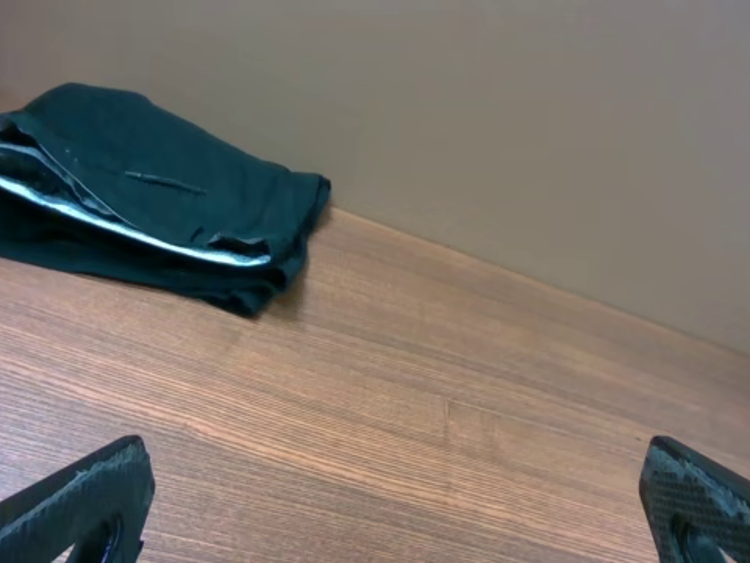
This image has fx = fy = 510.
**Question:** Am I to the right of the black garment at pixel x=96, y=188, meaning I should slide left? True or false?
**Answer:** true

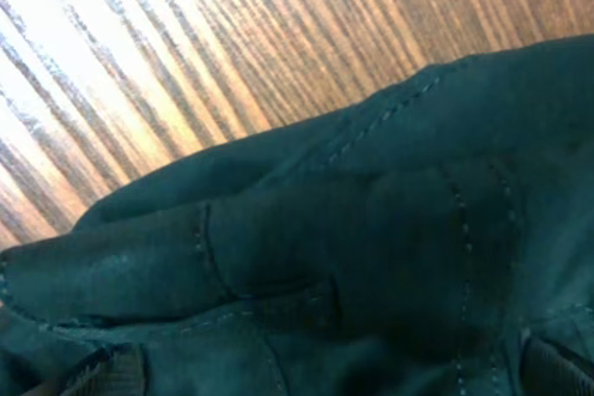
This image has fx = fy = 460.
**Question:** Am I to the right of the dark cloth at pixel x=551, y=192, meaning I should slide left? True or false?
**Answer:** false

